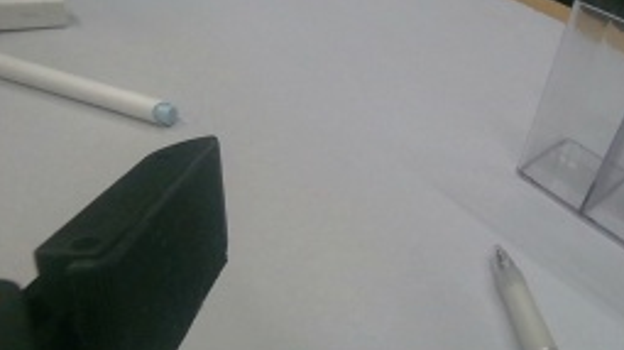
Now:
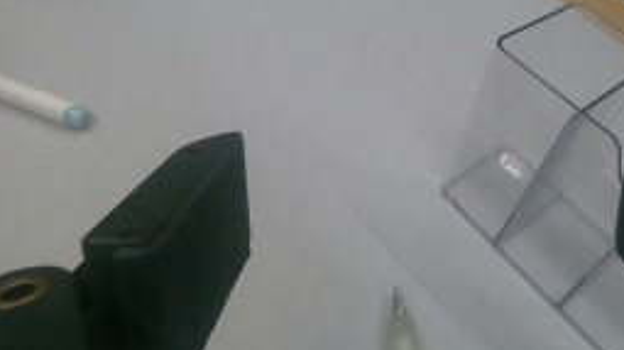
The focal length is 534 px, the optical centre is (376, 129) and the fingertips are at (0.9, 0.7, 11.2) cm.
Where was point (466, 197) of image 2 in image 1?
[542, 176]
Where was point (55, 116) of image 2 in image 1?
[144, 113]
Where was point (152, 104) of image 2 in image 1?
[231, 106]
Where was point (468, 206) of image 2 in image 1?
[546, 183]
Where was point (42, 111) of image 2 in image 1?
[132, 110]
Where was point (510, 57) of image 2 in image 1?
[590, 11]
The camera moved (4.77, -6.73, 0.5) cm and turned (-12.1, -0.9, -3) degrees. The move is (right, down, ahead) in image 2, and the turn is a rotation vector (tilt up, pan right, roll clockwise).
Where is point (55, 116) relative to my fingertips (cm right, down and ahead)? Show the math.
In image 1: (144, 113)
Lens distortion: small
Corrected for the turn = (144, 113) rotated by (12.1, 0.9, 3) degrees = (151, -14)
Shift in y = -14 − 116 = -130 px
Pixels from centre = -14 − 129 = -143 px
Depth = (focal length × move down − pixels from centre × move ahead) / shift = (534 × (-6.73) − (-143) × 0.5) / (-130) = (-3593.82 − (-71.5)) / (-130) = -3522.32 / (-130) = 27.1 cm
Right of the camera ≈ -16.5 cm
Down from the camera ≈ -0.7 cm
From the fingertips = (right, down, depth) − fingertips = (-16.5, -0.7, 27.1) − (0.9, 0.7, 11.2) = (-17.4, -1.4, 15.9) cm
Would closing now pinch that exact spot? no
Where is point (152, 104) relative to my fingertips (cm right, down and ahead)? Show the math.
In image 1: (231, 106)
Lens distortion: small
Corrected for the turn = (231, 106) rotated by (12.1, 0.9, 3) degrees = (240, -17)
Shift in y = -17 − 104 = -121 px
Pixels from centre = -17 − 129 = -146 px
Depth = (focal length × move down − pixels from centre × move ahead) / shift = (534 × (-6.73) − (-146) × 0.5) / (-121) = (-3593.82 − (-73)) / (-121) = -3520.82 / (-121) = 29.1 cm
Right of the camera = (x − centre x) × depth / focal length = (152 − 376) × 29.1 / 534 = -12.2 cm
Down from the camera = (y − centre y) × depth / focal length = (104 − 129) × 29.1 / 534 = -1.4 cm
From the fingertips = (right, down, depth) − fingertips = (-12.2, -1.4, 29.1) − (0.9, 0.7, 11.2) = (-13.1, -2.1, 17.9) cm
Would closing now pinch that exact spot? no
